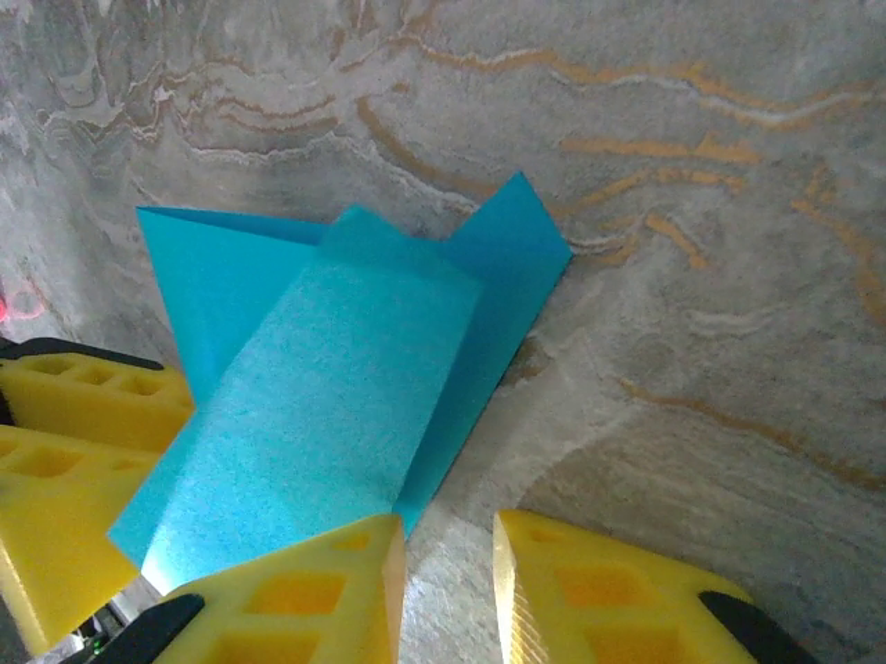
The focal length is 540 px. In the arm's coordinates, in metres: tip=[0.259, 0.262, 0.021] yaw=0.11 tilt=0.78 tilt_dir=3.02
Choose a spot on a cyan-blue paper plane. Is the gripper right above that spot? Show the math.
Cyan-blue paper plane: pixel (223, 266)
Where the gripper would land: (475, 520)
Gap right in the image ≈ -0.034 m
Gap up in the image ≈ 0.047 m
Image right, in the arm's axes = (cos(yaw), sin(yaw)) = (cos(0.11), sin(0.11)) = (0.994, 0.110)
Image up, in the arm's axes = (-sin(yaw), cos(yaw)) = (-0.110, 0.994)
Move = gap right · image right + gap up · image up = -0.034 · (0.994, 0.110) + 0.047 · (-0.110, 0.994) = (-0.039, 0.043) m
New position = tip + move = (0.259, 0.262) + (-0.039, 0.043) = (0.220, 0.305) m
Distance to move = √((-0.039)² + 0.043²) = 0.058 m
Lined up (within 0.02 m)? 0.058 ≥ 0.02, so no
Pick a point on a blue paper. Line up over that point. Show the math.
Blue paper: pixel (299, 448)
Where the gripper would land: (475, 520)
Gap right in the image ≈ -0.019 m
Gap up in the image ≈ 0.017 m
Image right, in the arm's axes = (cos(yaw), sin(yaw)) = (cos(0.11), sin(0.11)) = (0.994, 0.110)
Image up, in the arm's axes = (-sin(yaw), cos(yaw)) = (-0.110, 0.994)
Move = gap right · image right + gap up · image up = -0.019 · (0.994, 0.110) + 0.017 · (-0.110, 0.994) = (-0.021, 0.015) m
New position = tip + move = (0.259, 0.262) + (-0.021, 0.015) = (0.238, 0.277) m
Distance to move = √((-0.021)² + 0.015²) = 0.026 m
Lined up before moving (within 0.02 m)? 0.026 ≥ 0.02, so no
